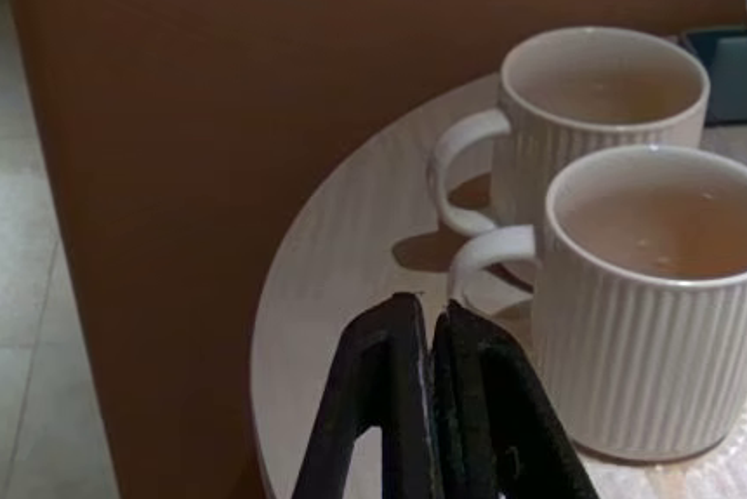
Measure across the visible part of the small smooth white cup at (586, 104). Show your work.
Real span ~ 13.9 cm
Opposite edges: (427, 179), (692, 55)
Span in pixels = sqrt((692 - 427)**2 + (179 - 55)**2) = 293 px
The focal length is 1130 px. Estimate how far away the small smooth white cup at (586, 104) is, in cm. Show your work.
Distance from the camera = focal length * real span / span in pixels = 1130 * 13.9 / 293 = 53.6 cm
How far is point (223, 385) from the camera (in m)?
0.96
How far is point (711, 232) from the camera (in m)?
0.47
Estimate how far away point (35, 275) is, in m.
1.75
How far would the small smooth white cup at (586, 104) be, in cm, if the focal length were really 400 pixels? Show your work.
Distance from the camera = focal length * real span / span in pixels = 400 * 13.9 / 293 = 19.0 cm
